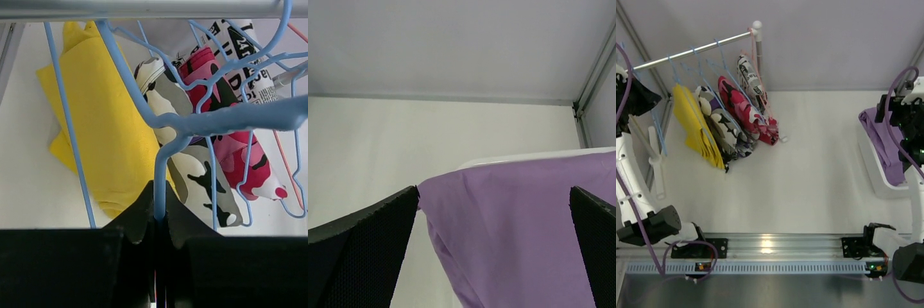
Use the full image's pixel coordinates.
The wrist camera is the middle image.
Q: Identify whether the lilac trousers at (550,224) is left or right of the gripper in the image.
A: Right, judging by the image.
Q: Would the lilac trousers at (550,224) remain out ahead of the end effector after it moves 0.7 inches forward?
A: yes
